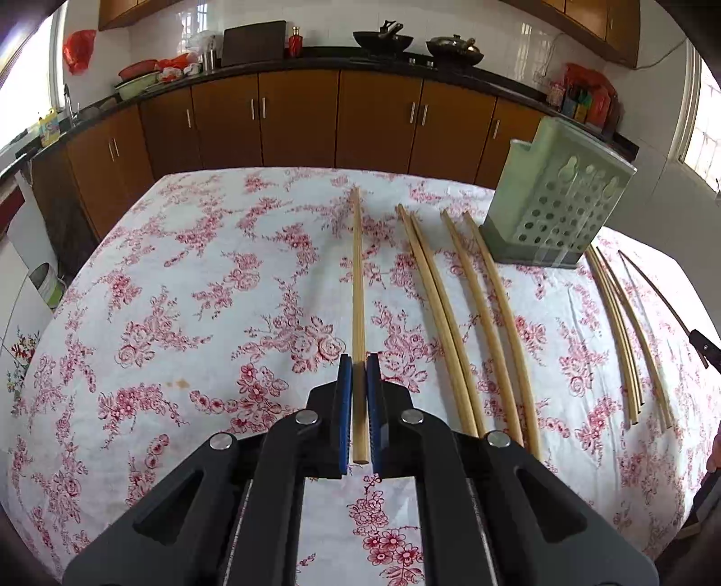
By what amount is the brown cabinet counter at <316, 122> deeper than the spot at pixel <162, 180>? A rough figure will do. Don't use digits.
seventy-nine centimetres
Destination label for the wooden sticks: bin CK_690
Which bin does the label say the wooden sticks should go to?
Bin CK_690
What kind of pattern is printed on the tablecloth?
It has a reddish-pink floral pattern on a white background.
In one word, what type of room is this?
Kitchen
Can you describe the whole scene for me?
A black two-fingered gripper reaches over a table covered with a floral cloth, where several wooden sticks and a pale green holder with holes are set out. Behind it, a dark countertop with brown cabinets below curves along the wall, holding pans and other kitchen items.
